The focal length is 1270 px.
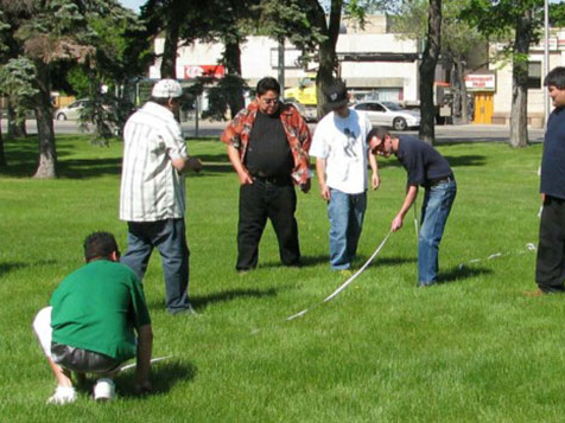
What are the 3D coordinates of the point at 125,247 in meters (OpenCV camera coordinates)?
(-1.70, 0.39, 13.70)

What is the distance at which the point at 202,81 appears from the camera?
32438 millimetres

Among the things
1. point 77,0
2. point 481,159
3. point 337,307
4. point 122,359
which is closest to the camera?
point 122,359

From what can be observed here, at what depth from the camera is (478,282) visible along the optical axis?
1059 cm

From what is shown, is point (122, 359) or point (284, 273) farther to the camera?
point (284, 273)

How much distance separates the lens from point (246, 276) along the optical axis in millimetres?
11006

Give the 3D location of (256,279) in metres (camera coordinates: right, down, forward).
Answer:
(-0.22, 0.58, 10.85)

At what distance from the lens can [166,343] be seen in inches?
314

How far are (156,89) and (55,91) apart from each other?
77.4 ft

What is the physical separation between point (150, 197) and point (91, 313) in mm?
2257

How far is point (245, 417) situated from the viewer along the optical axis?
247 inches

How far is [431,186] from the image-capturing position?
1020cm

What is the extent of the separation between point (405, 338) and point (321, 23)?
27823mm

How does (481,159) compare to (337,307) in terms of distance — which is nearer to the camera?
(337,307)

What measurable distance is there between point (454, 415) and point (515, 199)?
49.9 feet

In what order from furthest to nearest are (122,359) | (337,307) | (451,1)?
(451,1) → (337,307) → (122,359)

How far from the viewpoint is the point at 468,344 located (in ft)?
26.3

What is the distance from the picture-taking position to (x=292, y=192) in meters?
11.2

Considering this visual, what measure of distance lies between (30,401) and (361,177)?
518 cm

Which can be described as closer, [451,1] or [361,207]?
[361,207]

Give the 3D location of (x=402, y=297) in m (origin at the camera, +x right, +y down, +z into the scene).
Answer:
(0.92, 0.66, 9.74)

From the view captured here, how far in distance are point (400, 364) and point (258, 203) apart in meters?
3.92

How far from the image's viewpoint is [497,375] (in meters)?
7.15
